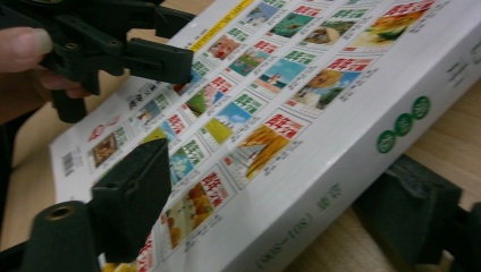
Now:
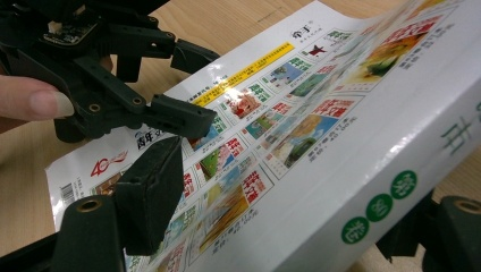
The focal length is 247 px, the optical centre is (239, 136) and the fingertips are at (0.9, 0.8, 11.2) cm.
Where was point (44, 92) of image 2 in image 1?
[25, 34]
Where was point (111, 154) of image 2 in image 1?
[106, 120]
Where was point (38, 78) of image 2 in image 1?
[21, 26]
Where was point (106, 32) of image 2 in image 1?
[88, 2]
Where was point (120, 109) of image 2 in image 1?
[100, 54]
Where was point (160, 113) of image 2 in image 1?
[138, 56]
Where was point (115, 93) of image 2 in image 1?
[92, 37]
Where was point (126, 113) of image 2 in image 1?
[105, 57]
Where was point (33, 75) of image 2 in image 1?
[17, 24]
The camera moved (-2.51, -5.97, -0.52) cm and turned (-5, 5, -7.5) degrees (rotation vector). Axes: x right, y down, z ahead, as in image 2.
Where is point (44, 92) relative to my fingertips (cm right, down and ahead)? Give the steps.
Match in image 1: (25, 34)
Lens distortion: small
Corrected for the turn = (25, 34) rotated by (5, -5, 7.5) degrees = (-9, -35)
Shift in y = -35 − 92 = -127 px
Pixels from centre = -35 − 136 = -171 px
Depth = (focal length × move down − pixels from centre × move ahead) ÷ shift = (247 × (-5.97) − (-171) × (-0.52)) ÷ (-127) = (-1474.59 − 88.92) ÷ (-127) = -1563.51 ÷ (-127) = 12.3 cm
Right of the camera = (x − centre x) × depth ÷ focal length = (44 − 239) × 12.3 ÷ 247 = -9.7 cm
Down from the camera = (y − centre y) × depth ÷ focal length = (92 − 136) × 12.3 ÷ 247 = -2.2 cm
From the fingertips = (right, down, depth) − fingertips = (-9.7, -2.2, 12.3) − (0.9, 0.8, 11.2) = (-10.6, -3.0, 1.1) cm
Between the fingers? no
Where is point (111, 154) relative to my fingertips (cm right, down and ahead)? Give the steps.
Match in image 1: (106, 120)
Lens distortion: small
Corrected for the turn = (106, 120) rotated by (5, -5, 7.5) degrees = (80, 77)
Shift in y = 77 − 154 = -77 px
Pixels from centre = 77 − 136 = -59 px
Depth = (focal length × move down − pixels from centre × move ahead) ÷ shift = (247 × (-5.97) − (-59) × (-0.52)) ÷ (-77) = (-1474.59 − 30.68) ÷ (-77) = -1505.27 ÷ (-77) = 19.5 cm
Right of the camera = (x − centre x) × depth ÷ focal length = (111 − 239) × 19.5 ÷ 247 = -10.1 cm
Down from the camera = (y − centre y) × depth ÷ focal length = (154 − 136) × 19.5 ÷ 247 = 1.4 cm
From the fingertips = (right, down, depth) − fingertips = (-10.1, 1.4, 19.5) − (0.9, 0.8, 11.2) = (-11.0, 0.6, 8.3) cm
Between the fingers? no
